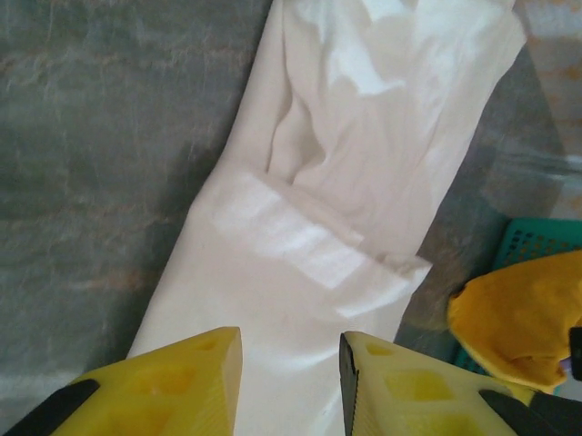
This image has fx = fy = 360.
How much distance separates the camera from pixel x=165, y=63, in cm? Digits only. 14.9
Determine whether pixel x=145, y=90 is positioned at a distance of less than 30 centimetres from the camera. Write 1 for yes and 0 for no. 1
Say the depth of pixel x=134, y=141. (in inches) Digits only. 5.9
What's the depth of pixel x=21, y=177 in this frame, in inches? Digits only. 5.1
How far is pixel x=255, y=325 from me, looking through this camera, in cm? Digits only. 19.9
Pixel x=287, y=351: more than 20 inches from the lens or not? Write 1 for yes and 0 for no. 0
